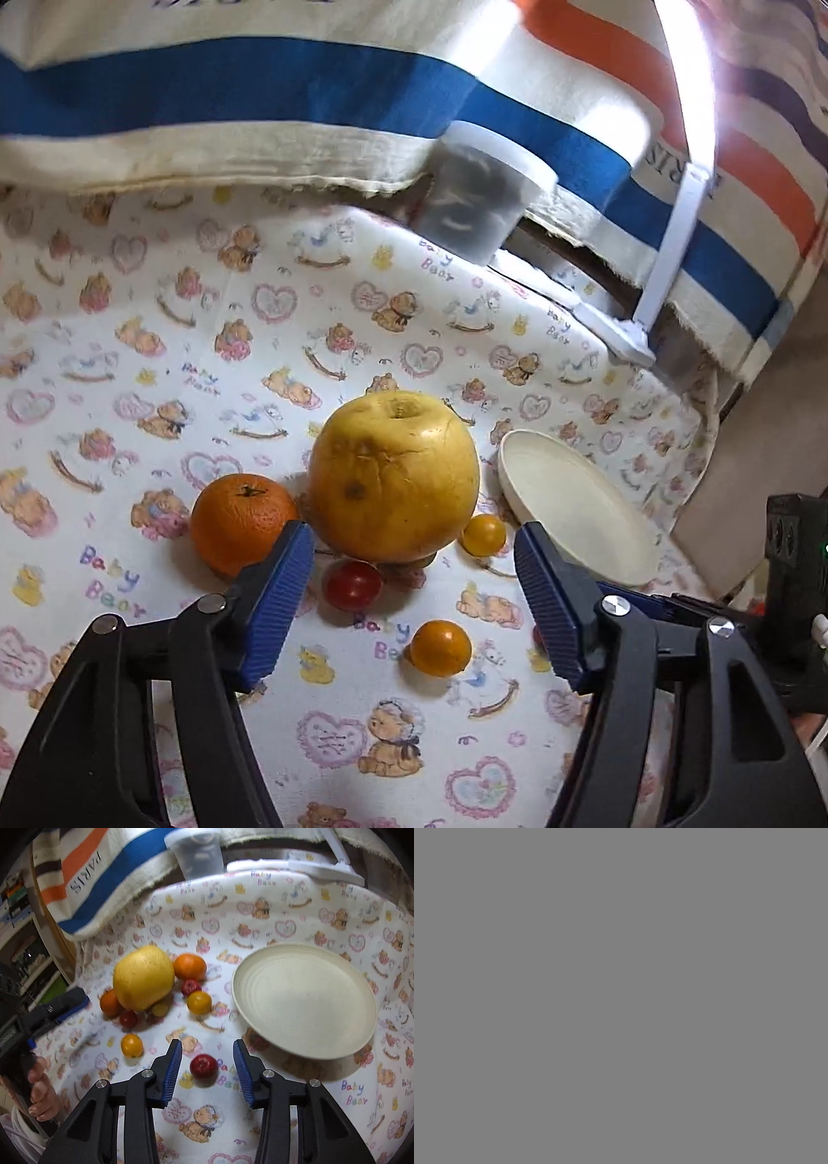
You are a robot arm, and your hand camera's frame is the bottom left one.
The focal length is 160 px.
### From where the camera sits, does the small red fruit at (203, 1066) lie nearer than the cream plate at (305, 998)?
yes

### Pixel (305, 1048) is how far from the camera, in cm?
12.6

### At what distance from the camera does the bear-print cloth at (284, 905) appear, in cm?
18.3

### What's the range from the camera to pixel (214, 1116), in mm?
109

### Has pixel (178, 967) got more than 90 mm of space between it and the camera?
yes

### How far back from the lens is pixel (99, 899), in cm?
24.0

